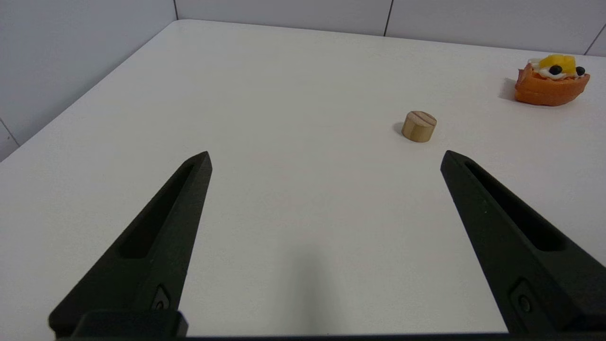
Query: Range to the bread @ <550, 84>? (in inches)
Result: about 15.4in
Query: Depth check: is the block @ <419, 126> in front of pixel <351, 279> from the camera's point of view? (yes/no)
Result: no
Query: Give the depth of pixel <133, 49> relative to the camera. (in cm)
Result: about 45.0cm
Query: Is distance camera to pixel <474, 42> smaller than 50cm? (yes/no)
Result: no
